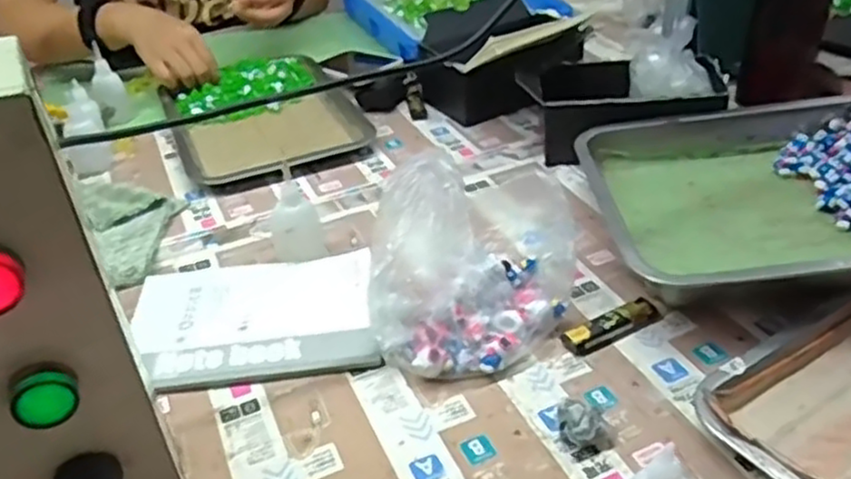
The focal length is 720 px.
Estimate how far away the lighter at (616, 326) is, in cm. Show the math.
Opposite edges: (565, 347), (655, 306)
Actual size: about 7.5 cm
Size in pixels = sqrt((655 - 565)^2 + (347 - 306)^2) = 99 px
Depth = focal length * actual size / size in pixels = 720 * 7.5 / 99 = 54.5 cm
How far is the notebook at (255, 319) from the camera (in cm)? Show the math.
Opposite edges: (133, 338), (368, 308)
Actual size: about 19.2 cm
Size in pixels = sqrt((368 - 133)^2 + (338 - 308)^2) = 237 px
Depth = focal length * actual size / size in pixels = 720 * 19.2 / 237 = 58.3 cm
